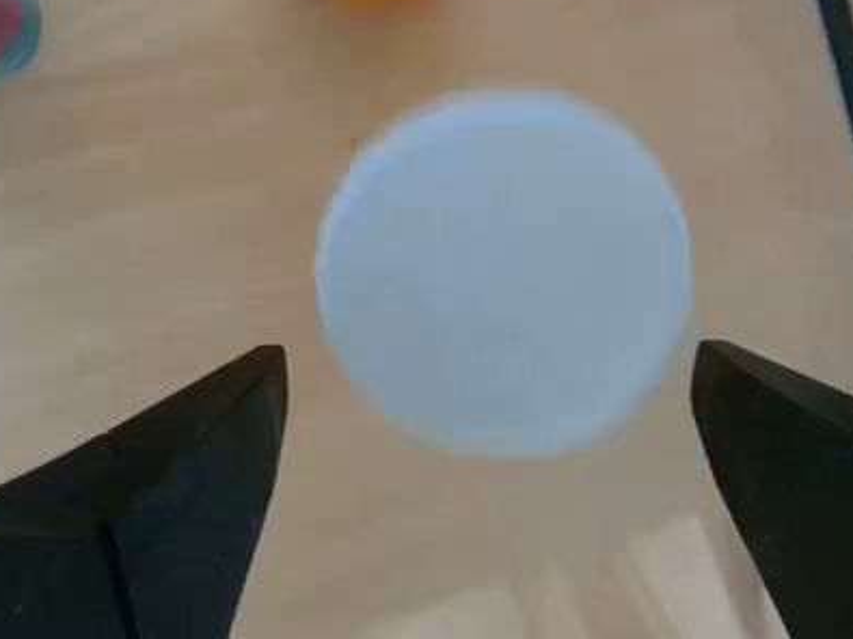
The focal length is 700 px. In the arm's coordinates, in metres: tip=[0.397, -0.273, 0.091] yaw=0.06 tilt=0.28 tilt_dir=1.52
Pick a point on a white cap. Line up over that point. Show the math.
White cap: pixel (435, 316)
Going straight down, the gripper lands at: (469, 321)
Offset right in the picture ≈ -0.010 m
Offset up in the picture ≈ 0.013 m
Picture right, in the arm's axes = (cos(yaw), sin(yaw)) = (cos(0.06), sin(0.06)) = (0.998, 0.060)
Picture up, in the arm's axes = (-sin(yaw), cos(yaw)) = (-0.060, 0.998)
Move = offset right × picture right + offset up × picture up = -0.010 × (0.998, 0.060) + 0.013 × (-0.060, 0.998) = (-0.011, 0.012) m
Goal = tip + move = (0.397, -0.273) + (-0.011, 0.012) = (0.386, -0.261) m
Length of the move = √((-0.011)² + 0.012²) = 0.016 m
Lined up already (within 0.02 m)? 0.016 < 0.02, so yes
